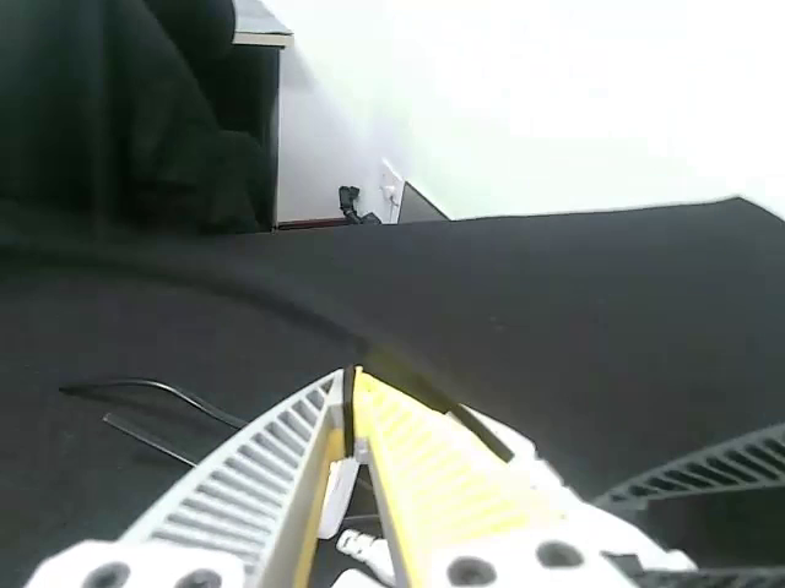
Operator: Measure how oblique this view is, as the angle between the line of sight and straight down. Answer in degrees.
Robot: 57
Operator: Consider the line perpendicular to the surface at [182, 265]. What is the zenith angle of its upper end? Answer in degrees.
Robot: 1
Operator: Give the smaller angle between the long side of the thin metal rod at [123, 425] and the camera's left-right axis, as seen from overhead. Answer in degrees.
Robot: 24
